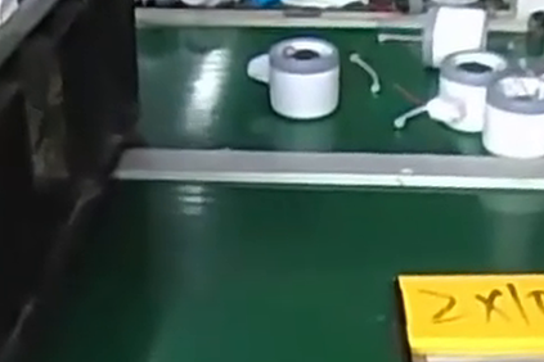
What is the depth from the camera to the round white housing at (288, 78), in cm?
86.5
